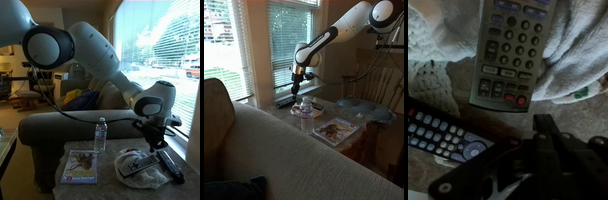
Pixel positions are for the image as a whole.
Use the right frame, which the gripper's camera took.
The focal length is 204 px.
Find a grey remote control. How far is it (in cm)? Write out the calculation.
Pixel: (509, 55)
Opposite edges: (476, 47), (541, 58)
Apparent span = sqrt((541 - 476)**2 + (58 - 47)**2) = 66 px
Actual span ~ 4.8 cm
Depth = focal length * actual span / apparent span = 204 * 4.8 / 66 = 14.8 cm
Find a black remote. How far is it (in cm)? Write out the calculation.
Pixel: (433, 131)
Opposite edges: (420, 149), (438, 109)
Apparent span = sqrt((438 - 420)**2 + (149 - 109)**2) = 44 px
Actual span ~ 4.6 cm
Depth = focal length * actual span / apparent span = 204 * 4.6 / 44 = 21.3 cm
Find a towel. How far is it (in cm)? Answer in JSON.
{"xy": [586, 47], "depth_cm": 16.2}
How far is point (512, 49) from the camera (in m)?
0.146
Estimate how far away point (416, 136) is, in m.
0.202
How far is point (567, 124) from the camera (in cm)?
26.8
